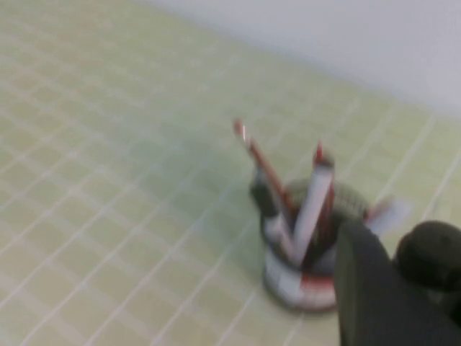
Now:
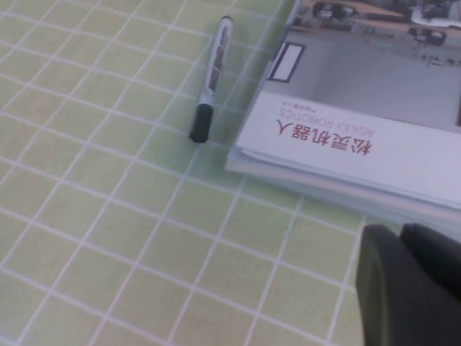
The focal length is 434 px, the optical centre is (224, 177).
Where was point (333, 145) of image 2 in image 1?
out of view
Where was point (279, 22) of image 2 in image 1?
out of view
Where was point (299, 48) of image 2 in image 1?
out of view
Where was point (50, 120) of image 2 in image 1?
out of view
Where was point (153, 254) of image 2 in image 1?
out of view
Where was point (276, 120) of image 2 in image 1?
out of view
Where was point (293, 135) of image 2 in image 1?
out of view
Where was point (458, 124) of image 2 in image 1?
out of view
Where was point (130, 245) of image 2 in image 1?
out of view
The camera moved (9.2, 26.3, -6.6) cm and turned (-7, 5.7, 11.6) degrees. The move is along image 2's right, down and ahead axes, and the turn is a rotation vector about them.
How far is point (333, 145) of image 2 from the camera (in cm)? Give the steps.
Match in image 1: out of view, so can't triangulate
Estimated depth ≈ 29.2 cm
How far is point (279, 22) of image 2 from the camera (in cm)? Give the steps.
Match in image 1: out of view, so can't triangulate
Estimated depth ≈ 44.4 cm
